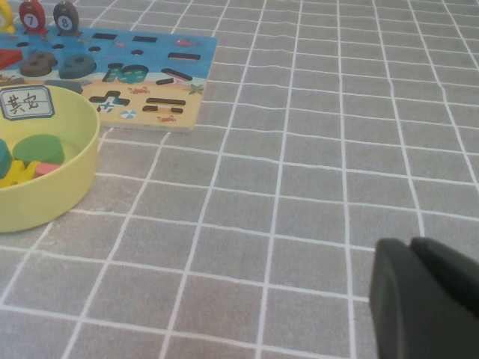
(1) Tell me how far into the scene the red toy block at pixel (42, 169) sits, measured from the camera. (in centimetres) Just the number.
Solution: 30.6
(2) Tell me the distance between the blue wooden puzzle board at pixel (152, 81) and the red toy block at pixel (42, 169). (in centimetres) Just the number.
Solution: 16.4
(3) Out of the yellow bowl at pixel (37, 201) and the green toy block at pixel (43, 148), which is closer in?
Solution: yellow bowl
